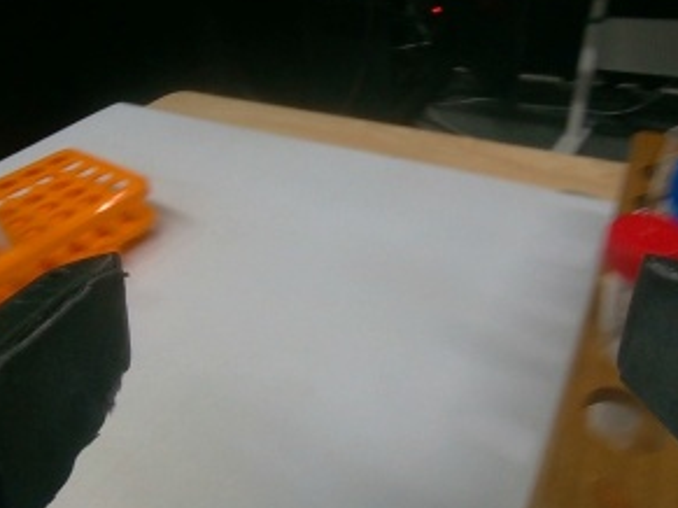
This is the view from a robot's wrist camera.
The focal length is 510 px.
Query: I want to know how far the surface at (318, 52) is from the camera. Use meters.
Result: 1.556 m
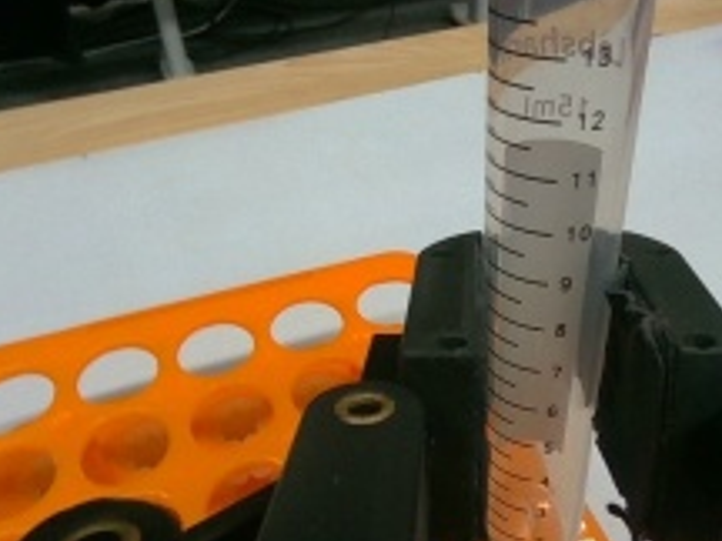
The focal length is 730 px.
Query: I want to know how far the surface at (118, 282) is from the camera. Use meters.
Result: 0.275 m
